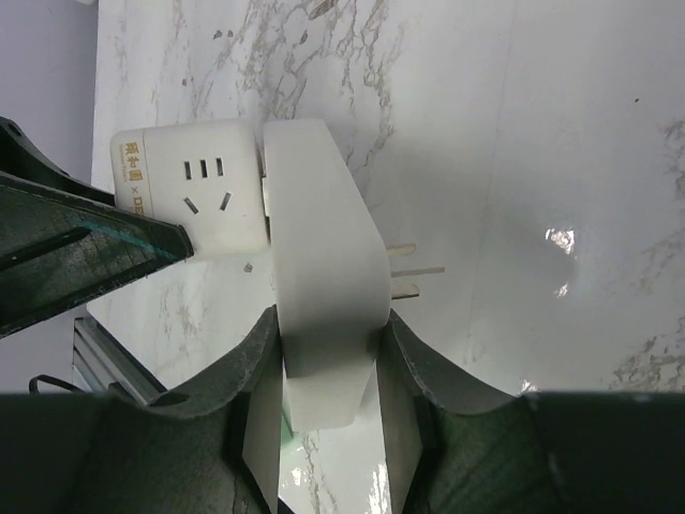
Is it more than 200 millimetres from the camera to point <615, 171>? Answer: No.
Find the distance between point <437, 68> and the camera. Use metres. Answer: Depth: 0.181 metres.
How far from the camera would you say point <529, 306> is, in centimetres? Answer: Estimated at 15.4 centimetres.
